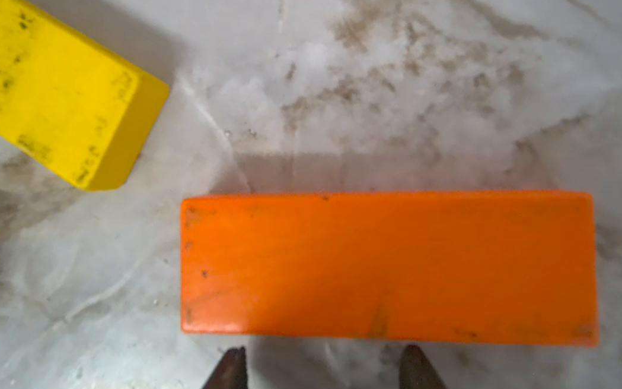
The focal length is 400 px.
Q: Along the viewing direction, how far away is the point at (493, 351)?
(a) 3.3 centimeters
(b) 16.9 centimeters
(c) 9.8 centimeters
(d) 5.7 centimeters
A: c
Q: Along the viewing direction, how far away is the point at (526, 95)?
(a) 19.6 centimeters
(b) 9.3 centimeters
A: b
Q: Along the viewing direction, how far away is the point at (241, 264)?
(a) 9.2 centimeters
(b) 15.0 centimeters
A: a
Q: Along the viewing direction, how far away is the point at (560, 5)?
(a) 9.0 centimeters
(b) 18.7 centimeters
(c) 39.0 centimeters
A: a
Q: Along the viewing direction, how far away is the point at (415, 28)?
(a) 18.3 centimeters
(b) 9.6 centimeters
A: b
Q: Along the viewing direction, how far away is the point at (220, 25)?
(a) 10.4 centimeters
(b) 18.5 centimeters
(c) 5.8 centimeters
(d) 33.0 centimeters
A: a
